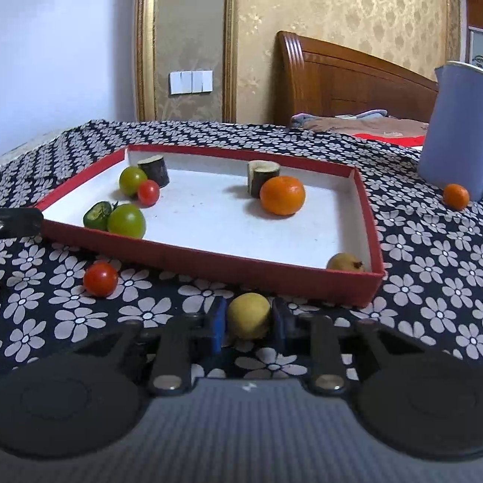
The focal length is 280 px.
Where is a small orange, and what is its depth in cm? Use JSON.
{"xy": [282, 195], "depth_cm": 26.0}
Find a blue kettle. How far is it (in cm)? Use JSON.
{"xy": [460, 151], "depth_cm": 34.7}
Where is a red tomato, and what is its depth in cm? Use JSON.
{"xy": [100, 279], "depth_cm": 17.7}
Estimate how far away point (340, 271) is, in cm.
16.7
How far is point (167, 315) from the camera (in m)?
0.18
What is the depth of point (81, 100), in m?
0.84
